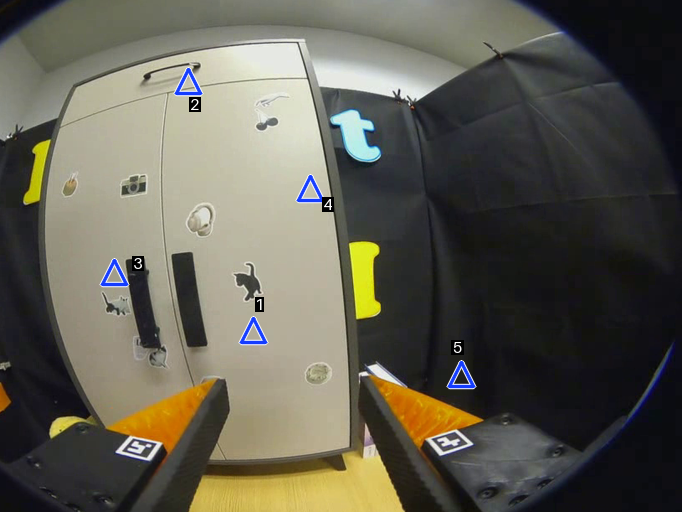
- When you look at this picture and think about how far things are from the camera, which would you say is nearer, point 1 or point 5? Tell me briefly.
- Pretty sure it's point 1.
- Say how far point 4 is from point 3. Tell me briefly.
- They're about 0.327 m apart.
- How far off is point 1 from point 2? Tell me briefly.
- The distance is about 0.480 m.
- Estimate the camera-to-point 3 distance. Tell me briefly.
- It's 0.288 m away.
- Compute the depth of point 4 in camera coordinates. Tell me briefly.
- Roughly 0.368 m.
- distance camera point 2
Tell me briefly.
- 0.307 m from the camera.
